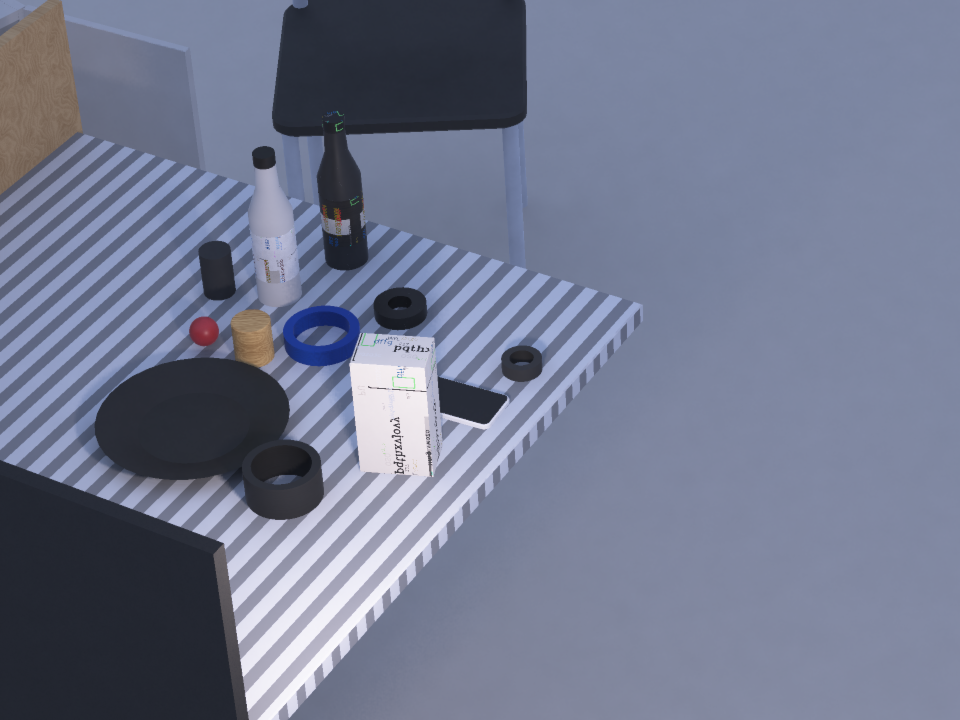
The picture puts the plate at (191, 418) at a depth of 3.79 meters.
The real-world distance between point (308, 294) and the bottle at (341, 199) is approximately 0.14 meters.
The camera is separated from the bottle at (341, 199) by 3.97 meters.
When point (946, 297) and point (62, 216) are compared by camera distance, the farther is point (946, 297).
